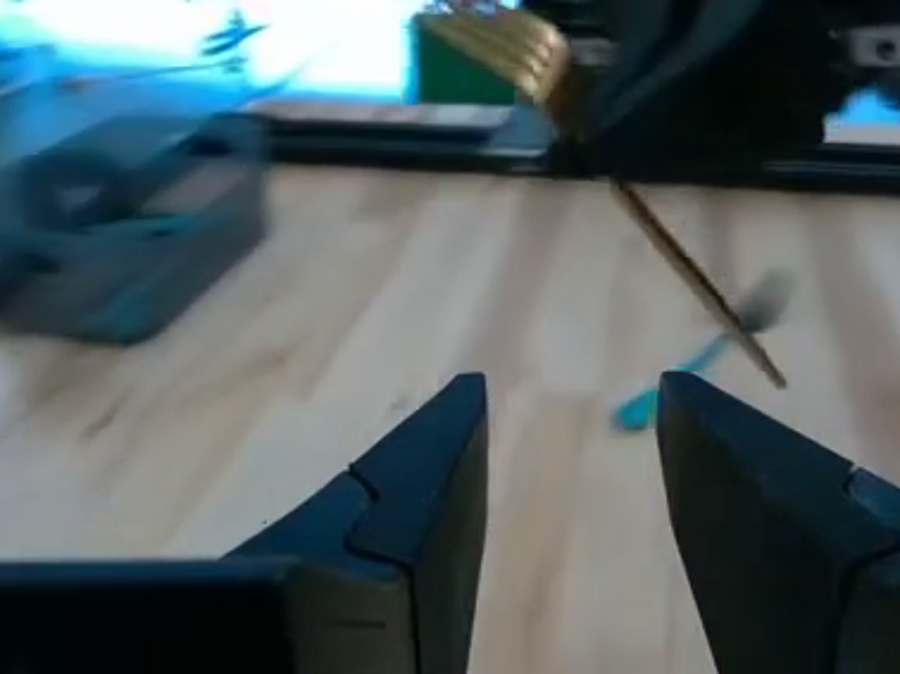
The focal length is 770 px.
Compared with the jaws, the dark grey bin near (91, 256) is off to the left.
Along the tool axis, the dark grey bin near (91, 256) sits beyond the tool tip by 31.7 centimetres.
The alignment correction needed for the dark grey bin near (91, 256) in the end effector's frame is 24.5 centimetres left and 8.4 centimetres down.
